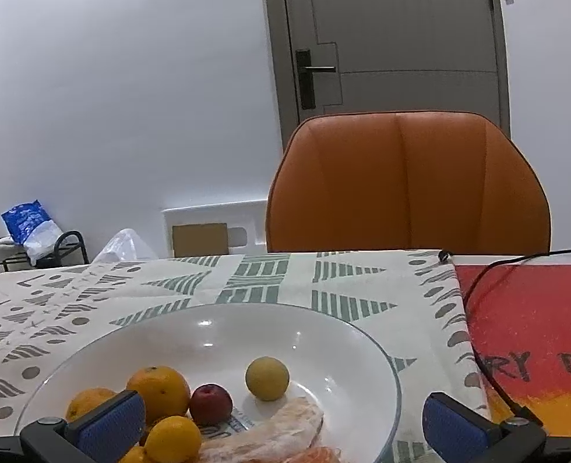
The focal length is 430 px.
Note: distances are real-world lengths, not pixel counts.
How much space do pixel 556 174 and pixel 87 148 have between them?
183.7 centimetres

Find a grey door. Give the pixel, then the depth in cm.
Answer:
(386,10), 146.0 cm

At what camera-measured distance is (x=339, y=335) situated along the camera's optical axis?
0.830ft

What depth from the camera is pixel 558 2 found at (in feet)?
2.989

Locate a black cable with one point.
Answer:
[484,270]

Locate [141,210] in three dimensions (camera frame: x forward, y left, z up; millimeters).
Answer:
(1838, 628, 101)

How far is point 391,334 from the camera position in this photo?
30.7 centimetres

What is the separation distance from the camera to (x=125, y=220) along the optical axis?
1863 mm

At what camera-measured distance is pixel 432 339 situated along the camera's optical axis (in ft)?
0.913

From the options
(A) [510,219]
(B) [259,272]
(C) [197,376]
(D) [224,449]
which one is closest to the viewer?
(D) [224,449]

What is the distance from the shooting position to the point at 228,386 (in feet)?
0.859

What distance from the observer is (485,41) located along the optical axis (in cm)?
142.0

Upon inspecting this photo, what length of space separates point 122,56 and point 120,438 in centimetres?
187.4

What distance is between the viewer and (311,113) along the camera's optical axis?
1615 mm

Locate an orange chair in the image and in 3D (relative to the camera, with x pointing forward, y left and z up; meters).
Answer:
[409,180], at (0.733, -0.214, 0.093)

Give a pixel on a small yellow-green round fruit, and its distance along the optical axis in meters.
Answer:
(266, 377), 0.240 meters

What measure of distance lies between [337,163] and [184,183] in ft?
3.865

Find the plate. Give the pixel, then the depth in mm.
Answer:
(328, 342), 254 mm

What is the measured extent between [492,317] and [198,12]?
1.650 metres

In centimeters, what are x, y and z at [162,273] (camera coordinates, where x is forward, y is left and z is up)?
(48.9, 14.2, -4.6)

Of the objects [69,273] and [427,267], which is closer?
[427,267]

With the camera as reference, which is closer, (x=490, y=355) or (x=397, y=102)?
(x=490, y=355)
